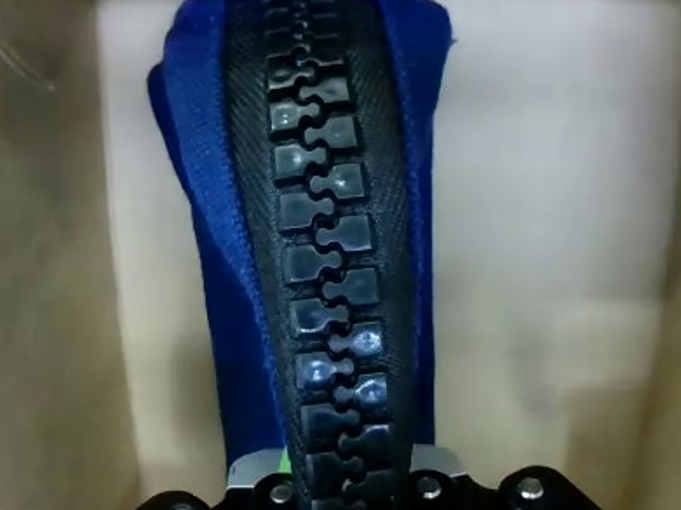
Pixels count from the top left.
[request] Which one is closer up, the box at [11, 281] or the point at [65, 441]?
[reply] box at [11, 281]
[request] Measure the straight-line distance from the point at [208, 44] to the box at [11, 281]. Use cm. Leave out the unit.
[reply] 8.2
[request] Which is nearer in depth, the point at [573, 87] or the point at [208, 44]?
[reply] point at [208, 44]
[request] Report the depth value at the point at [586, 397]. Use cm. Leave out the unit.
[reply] 20.1
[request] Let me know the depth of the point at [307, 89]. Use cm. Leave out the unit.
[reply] 9.4
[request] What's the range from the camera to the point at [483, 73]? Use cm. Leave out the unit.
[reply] 17.8
